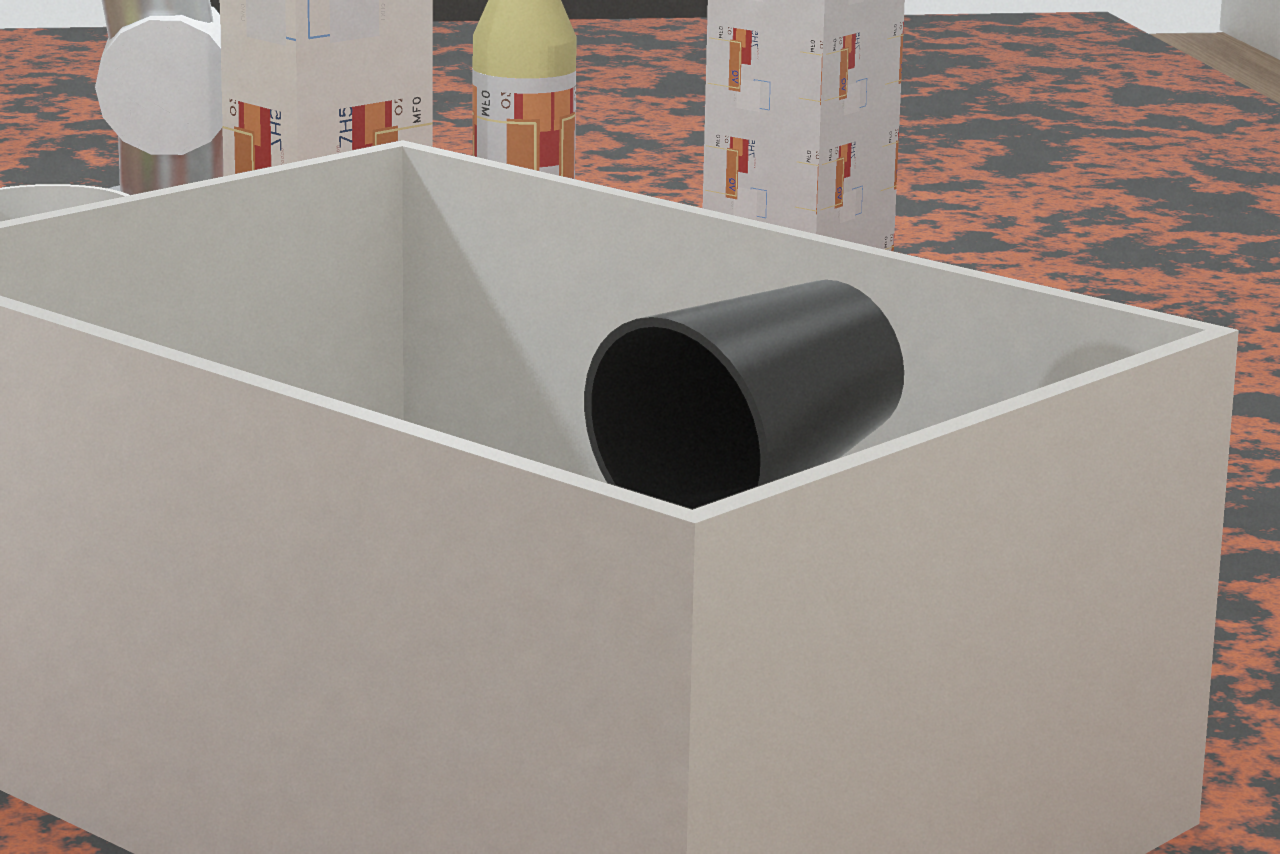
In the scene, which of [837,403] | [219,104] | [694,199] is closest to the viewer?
[837,403]

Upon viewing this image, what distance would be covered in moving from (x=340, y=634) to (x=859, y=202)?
2.345 ft

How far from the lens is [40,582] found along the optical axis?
0.996 m

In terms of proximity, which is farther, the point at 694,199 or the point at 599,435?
the point at 694,199

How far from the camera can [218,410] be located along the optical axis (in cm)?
91.6

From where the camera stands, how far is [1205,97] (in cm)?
219.2

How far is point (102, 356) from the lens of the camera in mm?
949

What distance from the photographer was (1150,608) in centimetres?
97.5

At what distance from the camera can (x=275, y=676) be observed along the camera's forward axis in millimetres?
925

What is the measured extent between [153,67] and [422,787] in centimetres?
82.2

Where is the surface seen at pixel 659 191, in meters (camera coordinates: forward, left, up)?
(1.885, -0.012, 0.143)

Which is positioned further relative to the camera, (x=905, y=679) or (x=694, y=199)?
(x=694, y=199)

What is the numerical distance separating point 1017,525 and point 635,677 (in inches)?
5.75

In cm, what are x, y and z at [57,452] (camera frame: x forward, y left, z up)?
(97.5, 18.3, -0.8)

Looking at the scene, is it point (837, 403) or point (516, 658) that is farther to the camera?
point (837, 403)

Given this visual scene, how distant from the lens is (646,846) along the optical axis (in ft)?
2.729

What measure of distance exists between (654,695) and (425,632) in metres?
0.087

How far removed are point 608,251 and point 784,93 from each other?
404 mm

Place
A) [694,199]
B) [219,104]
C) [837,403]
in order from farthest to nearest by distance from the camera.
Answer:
1. [694,199]
2. [219,104]
3. [837,403]

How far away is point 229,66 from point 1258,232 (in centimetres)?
61.2

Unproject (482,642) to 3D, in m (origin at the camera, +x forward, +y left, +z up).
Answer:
(0.859, 0.044, -0.060)

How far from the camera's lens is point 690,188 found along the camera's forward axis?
189.5cm

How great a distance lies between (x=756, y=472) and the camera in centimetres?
97.5
